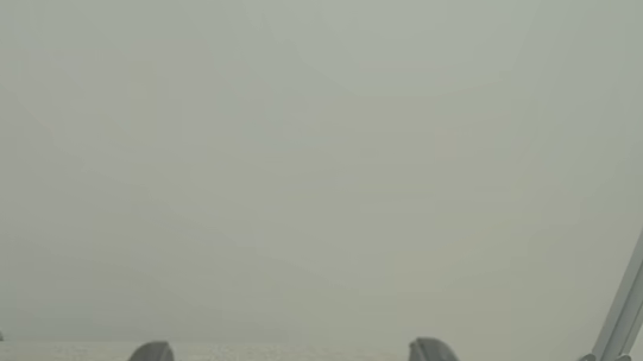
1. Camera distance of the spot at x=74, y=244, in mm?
702 mm
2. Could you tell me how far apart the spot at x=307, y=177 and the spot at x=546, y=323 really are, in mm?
464 mm
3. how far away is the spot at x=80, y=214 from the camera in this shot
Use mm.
696 mm
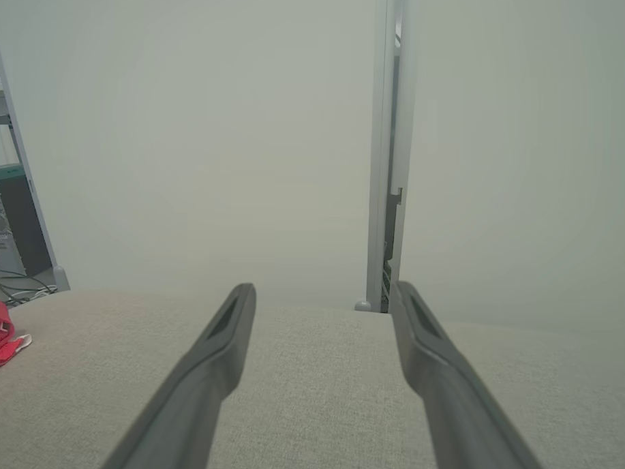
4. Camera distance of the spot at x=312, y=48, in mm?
638 mm
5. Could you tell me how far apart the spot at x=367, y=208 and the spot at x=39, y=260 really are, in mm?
1516 mm
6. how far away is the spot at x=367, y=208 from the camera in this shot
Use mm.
701 mm
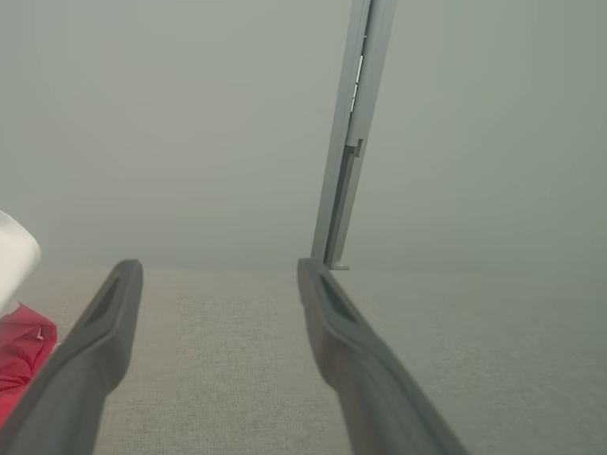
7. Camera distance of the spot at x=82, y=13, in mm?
555 mm
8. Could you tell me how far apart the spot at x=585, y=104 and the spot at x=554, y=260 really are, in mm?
328 mm
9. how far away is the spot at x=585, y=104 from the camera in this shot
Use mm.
834 mm
